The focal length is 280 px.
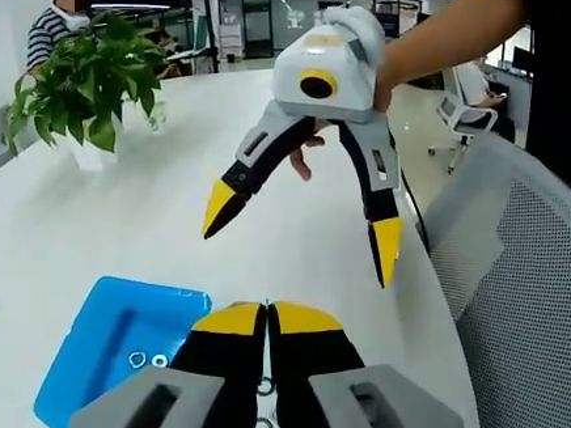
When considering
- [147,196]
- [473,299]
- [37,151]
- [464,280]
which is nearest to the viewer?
[473,299]

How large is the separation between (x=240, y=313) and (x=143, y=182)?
0.45 m

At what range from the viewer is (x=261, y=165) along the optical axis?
223 mm

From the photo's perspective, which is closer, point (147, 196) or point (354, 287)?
point (354, 287)

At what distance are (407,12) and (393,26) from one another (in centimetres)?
54.8

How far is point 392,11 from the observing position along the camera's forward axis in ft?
15.03

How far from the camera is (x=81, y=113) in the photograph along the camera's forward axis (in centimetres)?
39.0

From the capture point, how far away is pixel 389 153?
0.20 metres

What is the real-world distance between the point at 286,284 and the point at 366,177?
152mm

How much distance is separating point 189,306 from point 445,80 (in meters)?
2.38

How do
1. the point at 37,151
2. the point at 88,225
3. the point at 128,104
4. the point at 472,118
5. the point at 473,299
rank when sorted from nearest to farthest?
the point at 473,299 < the point at 88,225 < the point at 37,151 < the point at 128,104 < the point at 472,118

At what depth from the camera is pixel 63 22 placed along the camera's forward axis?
0.73 metres

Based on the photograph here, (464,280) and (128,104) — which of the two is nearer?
(464,280)

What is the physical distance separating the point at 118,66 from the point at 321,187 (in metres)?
0.43

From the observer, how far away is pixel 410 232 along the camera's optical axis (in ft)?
1.15

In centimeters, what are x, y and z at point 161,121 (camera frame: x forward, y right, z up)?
(65.3, -32.9, 24.2)

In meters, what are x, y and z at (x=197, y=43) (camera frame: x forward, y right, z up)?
(1.512, -0.579, 1.119)

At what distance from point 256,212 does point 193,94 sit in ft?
2.87

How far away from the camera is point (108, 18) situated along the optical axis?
36.1 centimetres

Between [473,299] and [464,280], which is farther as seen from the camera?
[464,280]

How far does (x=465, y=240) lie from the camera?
293mm

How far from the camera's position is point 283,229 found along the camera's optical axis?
0.37 m

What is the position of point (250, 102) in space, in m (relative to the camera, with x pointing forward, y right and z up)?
(0.874, -0.115, 0.374)
